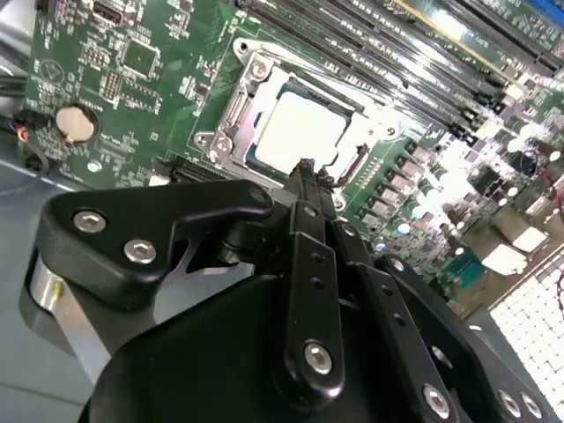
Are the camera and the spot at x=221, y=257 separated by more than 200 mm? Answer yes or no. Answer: no
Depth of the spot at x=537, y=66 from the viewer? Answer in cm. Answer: roughly 18 cm
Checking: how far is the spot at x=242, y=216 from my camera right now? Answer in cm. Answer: roughly 10 cm
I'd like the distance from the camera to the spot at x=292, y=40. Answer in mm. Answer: roughly 174 mm
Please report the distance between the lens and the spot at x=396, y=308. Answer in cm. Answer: roughly 9 cm
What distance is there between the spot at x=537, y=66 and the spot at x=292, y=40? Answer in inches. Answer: roughly 5 in
